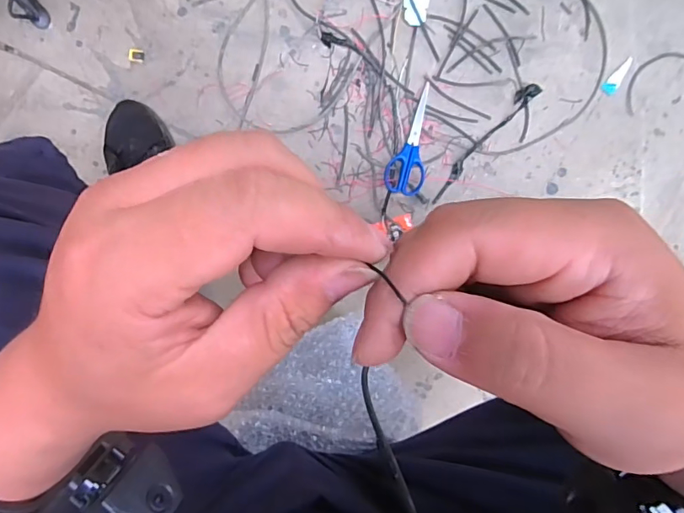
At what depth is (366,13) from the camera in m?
0.71

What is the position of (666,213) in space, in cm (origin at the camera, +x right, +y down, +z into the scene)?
(49.2, -6.6, 79.6)

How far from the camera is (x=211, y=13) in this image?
695mm

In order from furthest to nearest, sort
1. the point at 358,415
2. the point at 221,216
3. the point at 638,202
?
the point at 638,202, the point at 358,415, the point at 221,216

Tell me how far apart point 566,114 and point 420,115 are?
221mm

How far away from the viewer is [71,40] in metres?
0.68

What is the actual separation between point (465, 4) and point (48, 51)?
2.053 feet

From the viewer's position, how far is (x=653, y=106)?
771 mm

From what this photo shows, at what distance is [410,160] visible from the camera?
0.74m

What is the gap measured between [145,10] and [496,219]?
2.435ft

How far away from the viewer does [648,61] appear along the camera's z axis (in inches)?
29.98

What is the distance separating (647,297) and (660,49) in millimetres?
805

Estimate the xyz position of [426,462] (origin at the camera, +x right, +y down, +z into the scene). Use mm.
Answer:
(62, 159, 378)

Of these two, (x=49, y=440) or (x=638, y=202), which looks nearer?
(x=49, y=440)

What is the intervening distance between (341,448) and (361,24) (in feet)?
1.92

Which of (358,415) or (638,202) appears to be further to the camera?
(638,202)

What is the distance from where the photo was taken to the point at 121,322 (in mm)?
112

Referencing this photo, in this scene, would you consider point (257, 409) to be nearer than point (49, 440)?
No

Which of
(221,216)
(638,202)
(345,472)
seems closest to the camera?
(221,216)

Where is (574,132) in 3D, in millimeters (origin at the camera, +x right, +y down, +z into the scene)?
(345, -187, 768)

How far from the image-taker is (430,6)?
0.72 meters

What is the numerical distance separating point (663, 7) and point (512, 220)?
0.83 metres

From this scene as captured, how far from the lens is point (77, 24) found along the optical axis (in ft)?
2.22
